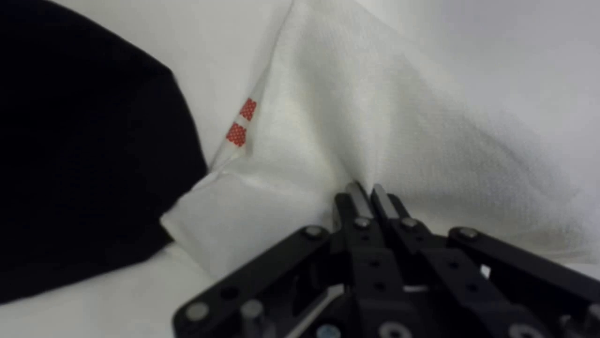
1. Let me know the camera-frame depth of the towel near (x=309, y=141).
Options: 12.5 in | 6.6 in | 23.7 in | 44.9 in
6.6 in
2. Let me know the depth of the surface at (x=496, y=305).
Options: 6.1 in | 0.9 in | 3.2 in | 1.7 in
3.2 in
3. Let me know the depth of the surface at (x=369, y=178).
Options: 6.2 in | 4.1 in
6.2 in
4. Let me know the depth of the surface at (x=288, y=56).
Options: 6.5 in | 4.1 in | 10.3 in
6.5 in
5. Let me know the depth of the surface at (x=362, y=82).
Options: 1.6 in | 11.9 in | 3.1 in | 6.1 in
6.1 in
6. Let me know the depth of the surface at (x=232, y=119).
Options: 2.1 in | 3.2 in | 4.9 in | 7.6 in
7.6 in
